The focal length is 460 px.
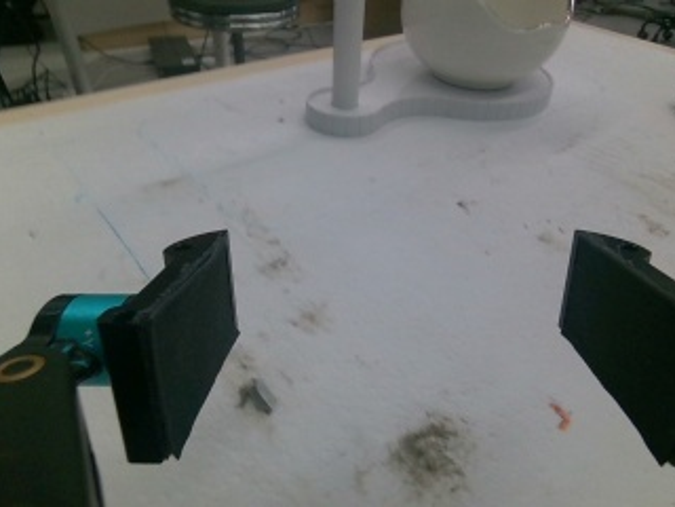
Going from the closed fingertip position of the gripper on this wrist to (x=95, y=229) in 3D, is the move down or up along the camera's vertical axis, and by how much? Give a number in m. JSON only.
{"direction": "up", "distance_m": 0.020}

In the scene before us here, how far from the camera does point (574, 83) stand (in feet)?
1.508

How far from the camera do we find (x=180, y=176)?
0.933ft

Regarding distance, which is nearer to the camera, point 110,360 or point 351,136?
point 110,360

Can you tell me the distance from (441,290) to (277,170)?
137 mm

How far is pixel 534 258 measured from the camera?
0.240 m

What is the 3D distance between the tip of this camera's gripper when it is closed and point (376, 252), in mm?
125

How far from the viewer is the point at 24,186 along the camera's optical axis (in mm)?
268

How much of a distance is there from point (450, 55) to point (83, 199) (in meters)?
0.277

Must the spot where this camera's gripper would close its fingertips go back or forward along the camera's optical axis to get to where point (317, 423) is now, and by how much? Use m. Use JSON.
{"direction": "forward", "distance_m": 0.052}

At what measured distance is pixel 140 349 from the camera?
0.222 ft

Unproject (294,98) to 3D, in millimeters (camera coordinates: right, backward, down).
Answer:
(-35, -382, -129)

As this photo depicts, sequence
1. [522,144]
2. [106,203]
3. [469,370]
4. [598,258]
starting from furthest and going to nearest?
[522,144] > [106,203] > [469,370] > [598,258]

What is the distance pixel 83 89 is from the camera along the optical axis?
1.639m

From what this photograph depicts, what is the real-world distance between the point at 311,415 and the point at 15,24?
276.9cm

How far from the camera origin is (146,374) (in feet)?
0.226

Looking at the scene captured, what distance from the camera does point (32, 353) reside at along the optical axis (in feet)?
0.226

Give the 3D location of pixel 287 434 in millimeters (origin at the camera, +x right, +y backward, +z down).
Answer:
(-17, -162, 63)

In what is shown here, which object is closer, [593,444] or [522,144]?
[593,444]

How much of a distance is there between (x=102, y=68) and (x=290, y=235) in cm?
230.9

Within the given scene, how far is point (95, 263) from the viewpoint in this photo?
223 millimetres

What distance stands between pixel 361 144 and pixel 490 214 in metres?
0.108

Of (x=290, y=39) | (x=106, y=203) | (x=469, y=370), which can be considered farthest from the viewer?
(x=290, y=39)

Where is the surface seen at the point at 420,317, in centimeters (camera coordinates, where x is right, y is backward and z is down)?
(3.8, -20.6, 2.9)

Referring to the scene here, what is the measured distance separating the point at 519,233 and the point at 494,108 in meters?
0.153

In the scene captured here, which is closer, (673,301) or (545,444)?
(673,301)

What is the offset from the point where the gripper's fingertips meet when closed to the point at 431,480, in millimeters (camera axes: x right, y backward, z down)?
(16, -38, 68)
